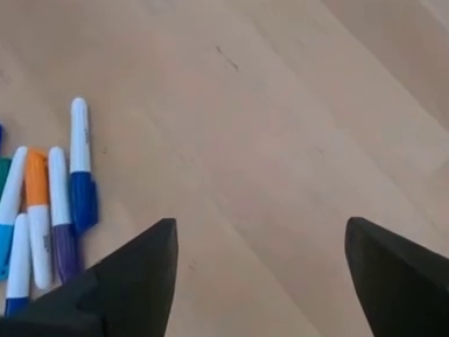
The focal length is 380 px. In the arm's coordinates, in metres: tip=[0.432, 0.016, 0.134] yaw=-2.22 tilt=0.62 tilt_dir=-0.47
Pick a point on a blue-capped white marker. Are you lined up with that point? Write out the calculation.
Blue-capped white marker: pixel (83, 187)
Spot straight below the gripper: (275, 254)
Offset right in the image ≈ -0.116 m
Offset up in the image ≈ 0.041 m
Image right, in the arm's axes = (cos(yaw), sin(yaw)) = (cos(-2.22), sin(-2.22)) = (-0.605, -0.797)
Image up, in the arm's axes = (-sin(yaw), cos(yaw)) = (0.797, -0.605)
Move = offset right × image right + offset up × image up = -0.116 × (-0.605, -0.797) + 0.041 × (0.797, -0.605) = (0.103, 0.068) m
Target = tip + move = (0.432, 0.016) + (0.103, 0.068) = (0.535, 0.084) m
Length of the move = √(0.103² + 0.068²) = 0.123 m
Lined up (within 0.02 m)? 0.123 ≥ 0.02, so no
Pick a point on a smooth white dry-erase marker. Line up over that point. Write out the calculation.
Smooth white dry-erase marker: pixel (2, 229)
Spot straight below the gripper: (275, 254)
Offset right in the image ≈ -0.167 m
Offset up in the image ≈ 0.015 m
Image right, in the arm's axes = (cos(yaw), sin(yaw)) = (cos(-2.22), sin(-2.22)) = (-0.605, -0.797)
Image up, in the arm's axes = (-sin(yaw), cos(yaw)) = (0.797, -0.605)
Move = offset right × image right + offset up × image up = -0.167 × (-0.605, -0.797) + 0.015 × (0.797, -0.605) = (0.113, 0.124) m
Target = tip + move = (0.432, 0.016) + (0.113, 0.124) = (0.545, 0.140) m
Length of the move = √(0.113² + 0.124²) = 0.168 m
Lined up to begin with (within 0.02 m)? 0.168 ≥ 0.02, so no
